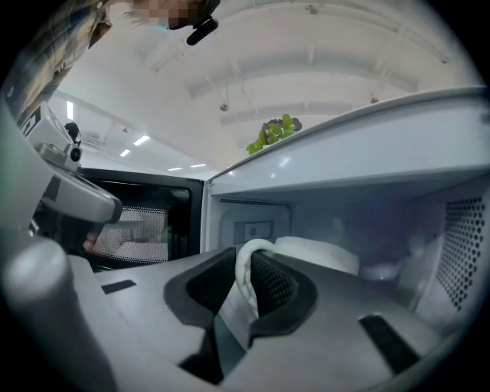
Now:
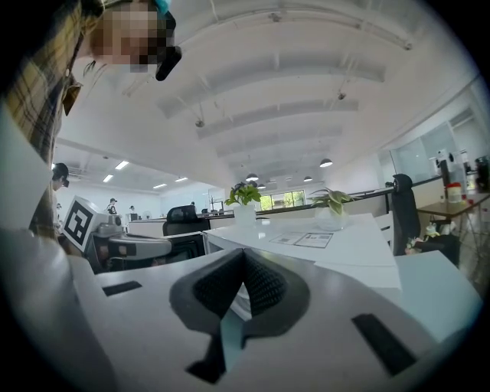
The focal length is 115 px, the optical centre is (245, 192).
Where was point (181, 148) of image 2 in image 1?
[201, 131]
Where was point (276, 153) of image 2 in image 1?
hidden
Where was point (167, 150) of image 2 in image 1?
[187, 131]
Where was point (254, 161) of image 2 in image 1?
hidden
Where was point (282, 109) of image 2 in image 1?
[311, 106]
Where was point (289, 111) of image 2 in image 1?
[317, 109]
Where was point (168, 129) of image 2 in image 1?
[192, 110]
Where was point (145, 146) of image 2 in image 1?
[165, 122]
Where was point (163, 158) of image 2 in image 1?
[182, 138]
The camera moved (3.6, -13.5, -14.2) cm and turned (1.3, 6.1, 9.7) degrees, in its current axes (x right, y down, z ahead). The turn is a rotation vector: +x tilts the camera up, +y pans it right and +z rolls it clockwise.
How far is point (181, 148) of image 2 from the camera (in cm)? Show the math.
Same point in image 1: (201, 131)
Lens distortion: too large to triangulate
Depth by eye ≈ 300.7 cm
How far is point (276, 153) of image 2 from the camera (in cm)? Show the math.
Same point in image 1: hidden, so can't triangulate
Depth by eye ≈ 472.6 cm
